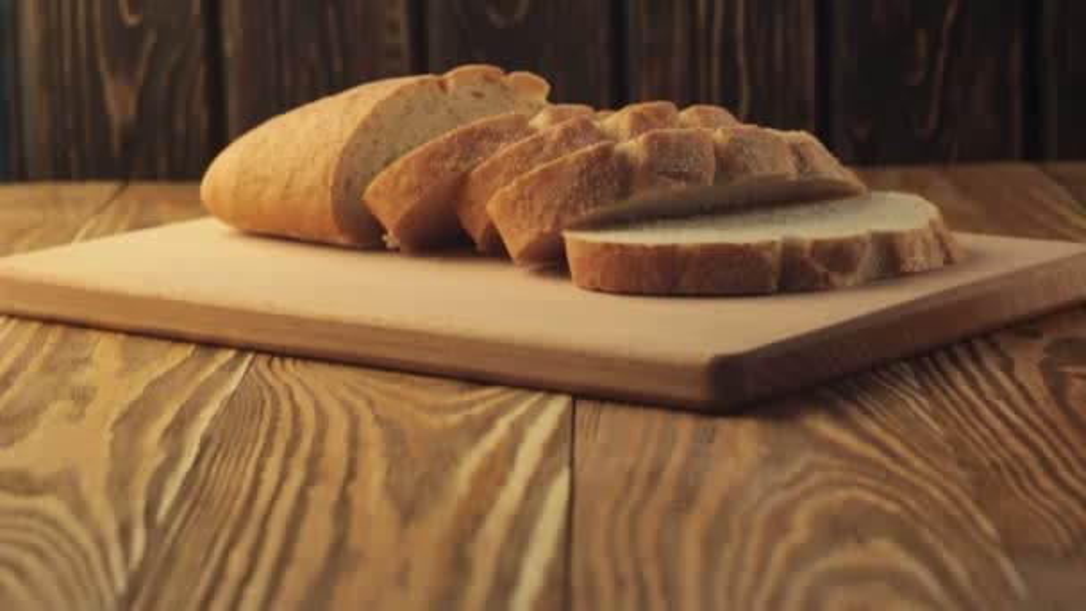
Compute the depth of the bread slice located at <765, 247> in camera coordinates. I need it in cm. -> 96.5 centimeters
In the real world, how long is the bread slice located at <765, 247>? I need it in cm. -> 12.0 centimeters
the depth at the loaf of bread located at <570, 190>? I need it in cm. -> 100.9 centimeters
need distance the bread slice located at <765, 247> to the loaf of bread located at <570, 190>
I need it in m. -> 0.077 meters
